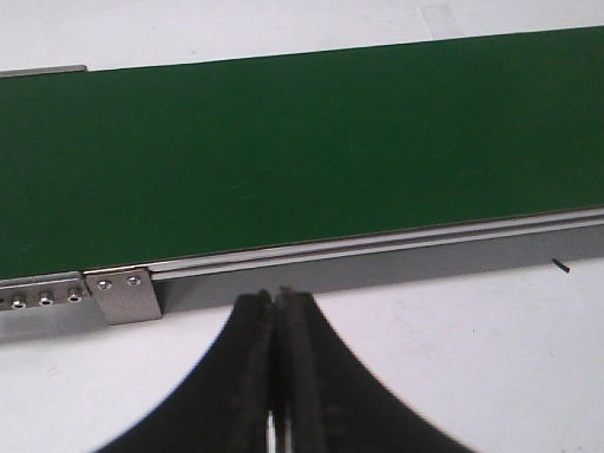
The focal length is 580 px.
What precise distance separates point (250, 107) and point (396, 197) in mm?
112

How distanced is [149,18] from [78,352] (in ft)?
1.02

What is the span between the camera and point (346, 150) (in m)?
0.36

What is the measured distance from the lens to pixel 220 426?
2.68 inches

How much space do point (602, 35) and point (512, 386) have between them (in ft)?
0.86

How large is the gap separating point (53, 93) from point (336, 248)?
21.0 centimetres

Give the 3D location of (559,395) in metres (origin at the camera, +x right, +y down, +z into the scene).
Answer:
(0.156, 0.102, 0.367)

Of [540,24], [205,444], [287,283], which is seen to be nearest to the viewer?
[205,444]

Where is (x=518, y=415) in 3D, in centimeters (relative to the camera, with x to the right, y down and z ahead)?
(12.8, 11.2, 35.9)

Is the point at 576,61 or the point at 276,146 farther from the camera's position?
the point at 576,61

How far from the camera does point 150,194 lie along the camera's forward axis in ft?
1.10

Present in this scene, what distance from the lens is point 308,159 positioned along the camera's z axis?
35.6 centimetres

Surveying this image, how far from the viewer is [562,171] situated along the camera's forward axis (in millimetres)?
365

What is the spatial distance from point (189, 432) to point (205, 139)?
306mm

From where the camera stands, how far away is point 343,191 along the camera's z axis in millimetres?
346

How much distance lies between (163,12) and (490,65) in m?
0.29

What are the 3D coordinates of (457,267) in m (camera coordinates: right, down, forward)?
(0.107, 0.028, 0.408)

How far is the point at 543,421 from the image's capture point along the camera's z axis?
1.177ft

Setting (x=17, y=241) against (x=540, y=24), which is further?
(x=540, y=24)

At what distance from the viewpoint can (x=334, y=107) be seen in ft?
1.24

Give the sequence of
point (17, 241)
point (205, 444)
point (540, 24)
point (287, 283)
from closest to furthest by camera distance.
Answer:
point (205, 444)
point (17, 241)
point (287, 283)
point (540, 24)

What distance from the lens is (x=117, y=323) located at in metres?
0.36

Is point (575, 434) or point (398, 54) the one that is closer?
point (575, 434)
